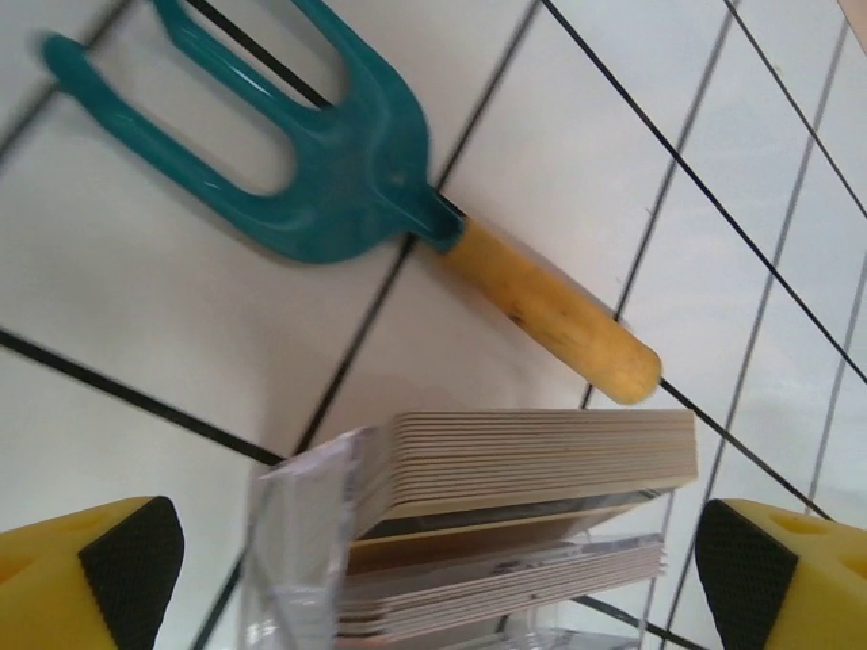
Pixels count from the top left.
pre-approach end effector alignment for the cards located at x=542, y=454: 21 mm right; 3 mm up
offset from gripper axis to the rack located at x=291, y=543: 34 mm left; 28 mm down
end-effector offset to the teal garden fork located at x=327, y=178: 32 mm left; 42 mm up; 90 mm forward
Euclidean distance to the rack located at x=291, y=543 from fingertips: 48 mm
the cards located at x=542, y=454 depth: 106 mm
